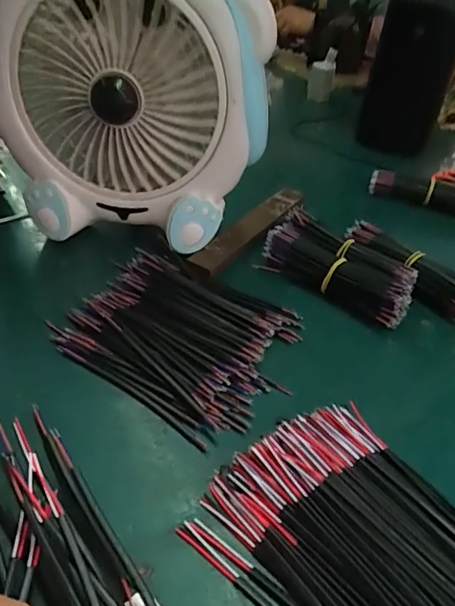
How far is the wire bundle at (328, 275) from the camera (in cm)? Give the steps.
Endpoints: (267, 232), (410, 306)
Physical span: about 15.6 cm
Apparent span = sqrt((410 - 267)^2 + (306 - 232)^2) = 161 px
Focal length: about 480 px
Depth = focal length * physical span / apparent span = 480 * 15.6 / 161 = 46.5 cm
